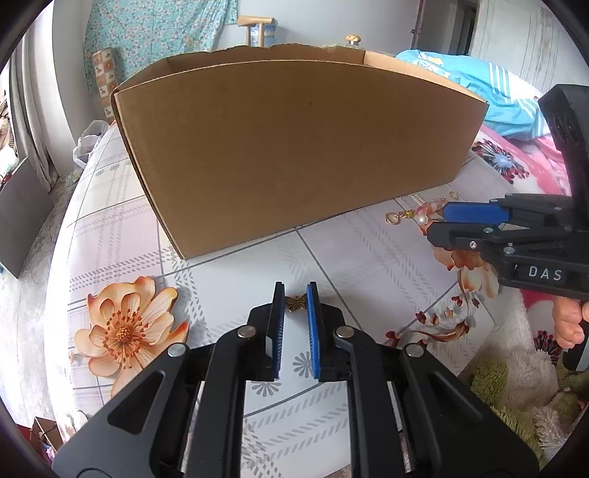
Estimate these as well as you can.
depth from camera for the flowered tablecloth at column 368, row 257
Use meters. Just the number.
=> 0.154
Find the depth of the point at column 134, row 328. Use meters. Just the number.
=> 0.103
